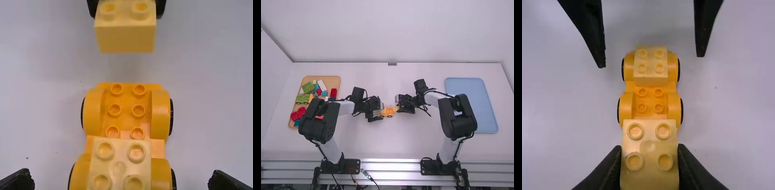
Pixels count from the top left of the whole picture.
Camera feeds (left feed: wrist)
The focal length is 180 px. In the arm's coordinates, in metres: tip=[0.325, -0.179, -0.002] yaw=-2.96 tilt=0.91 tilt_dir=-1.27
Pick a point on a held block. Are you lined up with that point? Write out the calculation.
Held block: pixel (125, 37)
Spot straight below the gripper: (120, 179)
Gap right in the image ≈ 0.006 m
Gap up in the image ≈ 0.068 m
Image right, in the arm's axes = (cos(yaw), sin(yaw)) = (cos(-2.96), sin(-2.96)) = (-0.984, -0.181)
Image up, in the arm's axes = (-sin(yaw), cos(yaw)) = (0.181, -0.984)
Move = gap right * image right + gap up * image up = 0.006 * (-0.984, -0.181) + 0.068 * (0.181, -0.984) = (0.006, -0.068) m
Goal = tip + move = (0.325, -0.179) + (0.006, -0.068) = (0.331, -0.247) m
Length of the move = sqrt(0.006^2 + (-0.068)^2) = 0.068 m
Lined up (within 0.02 m)? 0.068 >= 0.02, so no
